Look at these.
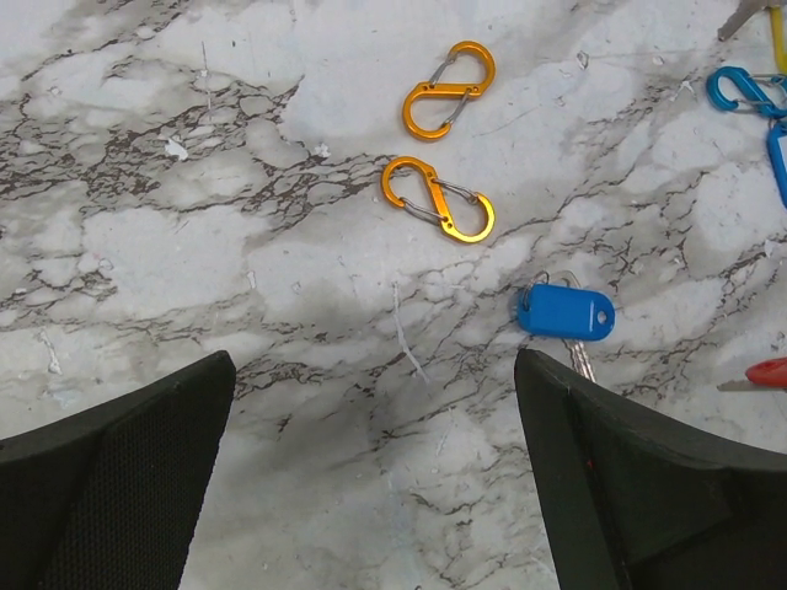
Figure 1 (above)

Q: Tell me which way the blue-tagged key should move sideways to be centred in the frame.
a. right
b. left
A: b. left
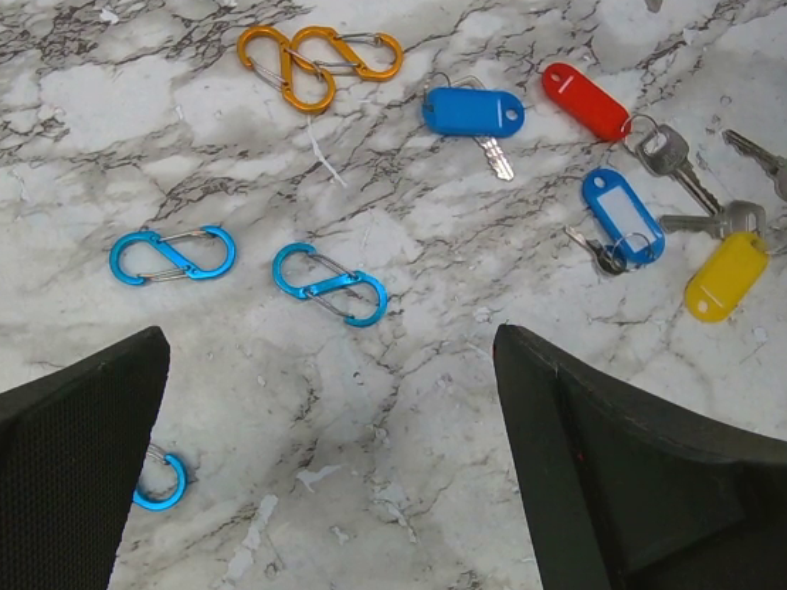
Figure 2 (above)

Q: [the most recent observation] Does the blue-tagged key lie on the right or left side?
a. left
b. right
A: b. right
